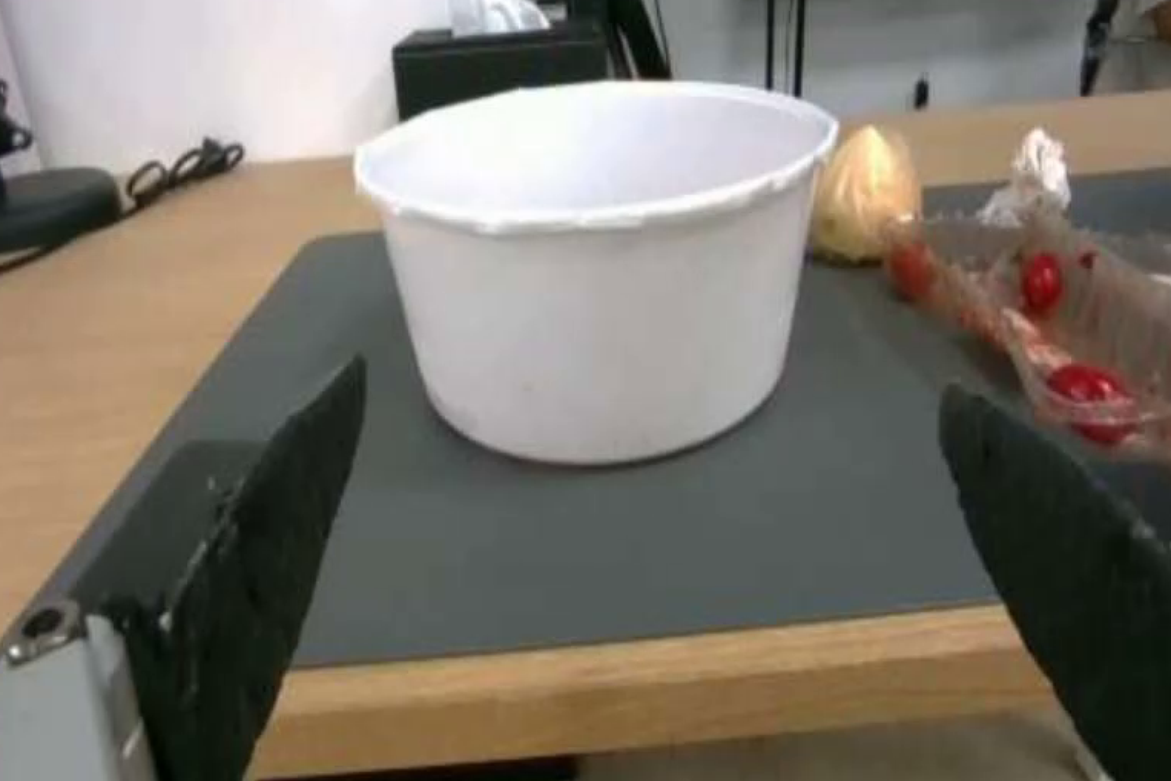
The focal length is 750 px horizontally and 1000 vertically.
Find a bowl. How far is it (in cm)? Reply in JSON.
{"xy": [602, 267], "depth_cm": 29.4}
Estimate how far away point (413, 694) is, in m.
0.251
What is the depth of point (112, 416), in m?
0.410
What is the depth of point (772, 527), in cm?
30.1
